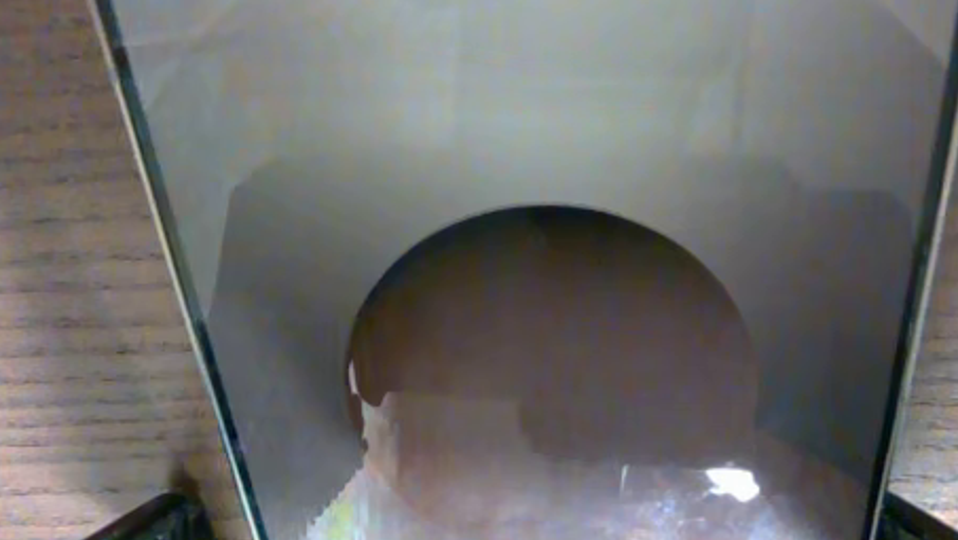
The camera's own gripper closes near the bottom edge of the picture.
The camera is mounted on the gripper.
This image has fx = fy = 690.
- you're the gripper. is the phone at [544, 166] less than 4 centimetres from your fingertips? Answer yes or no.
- no
